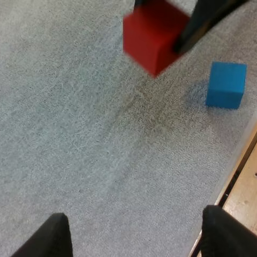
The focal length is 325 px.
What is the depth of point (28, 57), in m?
0.491
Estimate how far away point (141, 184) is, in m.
0.390
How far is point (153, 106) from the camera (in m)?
0.426
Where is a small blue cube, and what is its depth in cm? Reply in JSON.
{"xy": [227, 84], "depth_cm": 37.9}
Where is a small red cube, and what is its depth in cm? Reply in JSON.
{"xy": [154, 34], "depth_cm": 23.7}
